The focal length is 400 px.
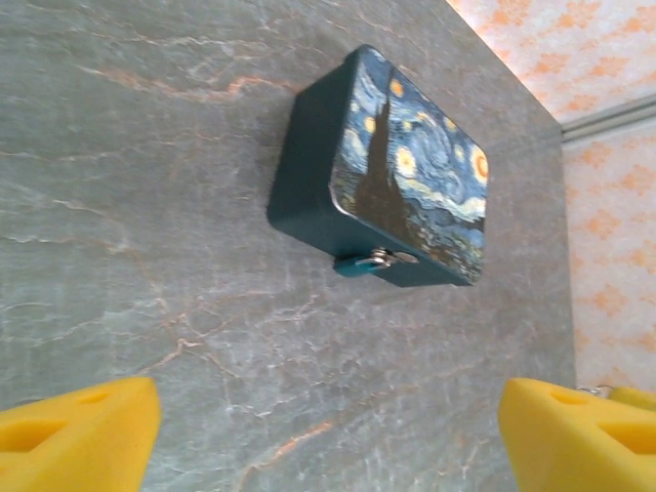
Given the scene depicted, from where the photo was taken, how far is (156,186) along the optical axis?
24.4 cm

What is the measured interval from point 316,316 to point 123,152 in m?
0.174

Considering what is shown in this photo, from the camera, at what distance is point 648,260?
2.220 feet

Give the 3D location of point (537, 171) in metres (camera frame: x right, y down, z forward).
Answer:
(0.350, -0.123, 0.652)

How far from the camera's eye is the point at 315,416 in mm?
298

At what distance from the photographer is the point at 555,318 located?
61.8cm

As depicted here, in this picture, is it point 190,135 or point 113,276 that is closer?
point 113,276

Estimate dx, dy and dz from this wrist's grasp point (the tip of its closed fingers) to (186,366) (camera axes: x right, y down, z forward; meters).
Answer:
(-0.083, 0.037, 0.148)

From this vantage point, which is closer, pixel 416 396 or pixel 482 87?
pixel 416 396

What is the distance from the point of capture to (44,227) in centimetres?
20.3

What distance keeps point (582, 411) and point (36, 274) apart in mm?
228

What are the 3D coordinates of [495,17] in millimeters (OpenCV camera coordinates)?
(249, -331, 577)

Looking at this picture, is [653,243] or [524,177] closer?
[524,177]

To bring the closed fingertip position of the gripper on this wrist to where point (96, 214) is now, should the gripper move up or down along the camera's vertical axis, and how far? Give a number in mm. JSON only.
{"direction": "up", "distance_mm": 52}

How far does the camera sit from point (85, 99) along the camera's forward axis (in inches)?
8.81

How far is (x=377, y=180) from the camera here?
264 millimetres

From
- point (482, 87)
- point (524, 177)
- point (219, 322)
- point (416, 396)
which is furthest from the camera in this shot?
point (524, 177)

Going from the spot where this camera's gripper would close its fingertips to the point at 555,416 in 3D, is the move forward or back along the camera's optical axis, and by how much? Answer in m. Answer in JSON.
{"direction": "back", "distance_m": 0.021}

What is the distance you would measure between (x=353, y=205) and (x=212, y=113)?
11.8 cm

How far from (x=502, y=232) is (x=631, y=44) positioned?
37.0cm

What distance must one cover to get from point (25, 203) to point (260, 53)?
0.196 m

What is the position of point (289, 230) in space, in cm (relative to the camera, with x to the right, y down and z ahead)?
(-2.4, -1.2, 29.1)

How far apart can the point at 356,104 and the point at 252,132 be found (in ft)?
0.268

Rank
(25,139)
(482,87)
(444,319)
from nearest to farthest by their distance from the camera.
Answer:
(25,139) < (444,319) < (482,87)

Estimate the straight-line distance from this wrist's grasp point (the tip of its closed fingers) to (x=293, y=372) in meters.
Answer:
0.206

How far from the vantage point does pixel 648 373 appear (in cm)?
63.9

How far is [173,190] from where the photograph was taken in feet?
0.822
